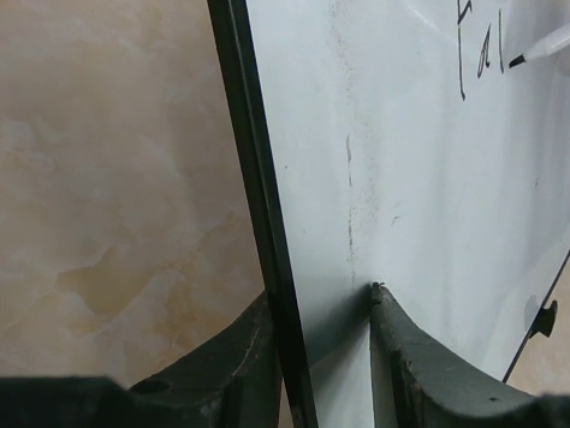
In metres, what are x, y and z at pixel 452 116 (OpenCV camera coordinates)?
(0.063, -0.037, 0.173)

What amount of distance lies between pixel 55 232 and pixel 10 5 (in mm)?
121

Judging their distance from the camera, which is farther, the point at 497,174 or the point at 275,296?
the point at 497,174

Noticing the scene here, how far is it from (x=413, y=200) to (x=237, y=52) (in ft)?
0.29

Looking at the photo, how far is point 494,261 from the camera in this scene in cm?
23.5

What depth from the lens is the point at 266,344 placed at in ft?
0.33

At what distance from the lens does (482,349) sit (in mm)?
242

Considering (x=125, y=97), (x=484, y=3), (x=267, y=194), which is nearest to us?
(x=267, y=194)

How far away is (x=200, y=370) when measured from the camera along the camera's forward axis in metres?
0.08

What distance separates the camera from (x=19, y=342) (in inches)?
7.67

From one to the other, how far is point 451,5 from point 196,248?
165 millimetres

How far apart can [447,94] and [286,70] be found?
3.44 inches

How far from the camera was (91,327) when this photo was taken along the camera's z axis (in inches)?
8.30

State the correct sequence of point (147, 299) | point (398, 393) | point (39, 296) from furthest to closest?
point (147, 299)
point (39, 296)
point (398, 393)

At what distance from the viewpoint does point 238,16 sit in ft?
0.30

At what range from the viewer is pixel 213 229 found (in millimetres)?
262

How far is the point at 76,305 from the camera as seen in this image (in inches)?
8.31

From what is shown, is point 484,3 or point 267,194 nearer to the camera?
point 267,194

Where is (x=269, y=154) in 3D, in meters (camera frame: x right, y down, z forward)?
(-0.003, -0.013, 0.103)

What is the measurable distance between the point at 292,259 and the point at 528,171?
201 millimetres

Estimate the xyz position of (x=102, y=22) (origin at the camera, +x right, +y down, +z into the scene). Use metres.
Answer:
(-0.101, -0.107, 0.275)

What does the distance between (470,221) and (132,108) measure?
18.5 centimetres

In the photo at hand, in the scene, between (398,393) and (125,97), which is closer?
(398,393)
